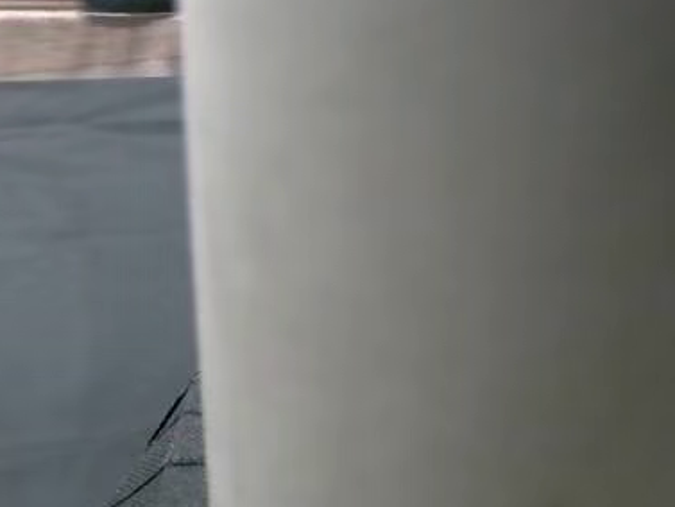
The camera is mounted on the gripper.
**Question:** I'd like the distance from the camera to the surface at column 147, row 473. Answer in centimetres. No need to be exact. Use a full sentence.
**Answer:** The surface at column 147, row 473 sits 8 cm from the camera.

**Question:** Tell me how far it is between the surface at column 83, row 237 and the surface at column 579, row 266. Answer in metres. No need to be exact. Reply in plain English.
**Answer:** Straight-line distance, the surface at column 83, row 237 to the surface at column 579, row 266: 0.46 m.

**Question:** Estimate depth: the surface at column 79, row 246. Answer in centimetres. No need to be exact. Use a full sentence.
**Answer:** Along the camera's viewing axis, the surface at column 79, row 246 is 46 cm out.

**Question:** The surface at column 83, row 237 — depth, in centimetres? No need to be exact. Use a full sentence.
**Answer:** The camera sees the surface at column 83, row 237 at a depth of 47 cm.

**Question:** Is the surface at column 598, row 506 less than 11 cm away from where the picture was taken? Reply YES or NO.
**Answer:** YES.

